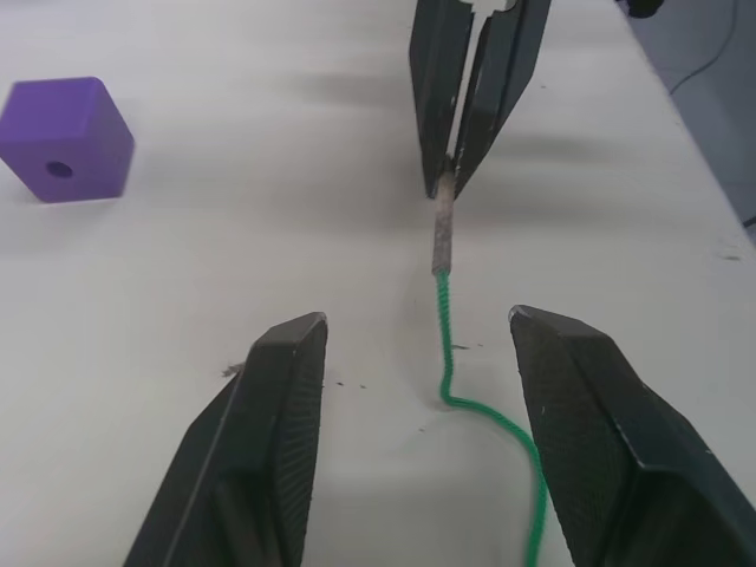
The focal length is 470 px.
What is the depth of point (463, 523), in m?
0.105
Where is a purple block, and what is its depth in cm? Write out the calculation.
Pixel: (66, 141)
Edges: (67, 79), (67, 200)
Size in the image = 200 - 79 = 121 px
True size: about 3.9 cm
Depth = focal length * true size / size in the image = 470 * 3.9 / 121 = 15.1 cm
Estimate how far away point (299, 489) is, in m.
0.069
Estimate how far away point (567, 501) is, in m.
0.071
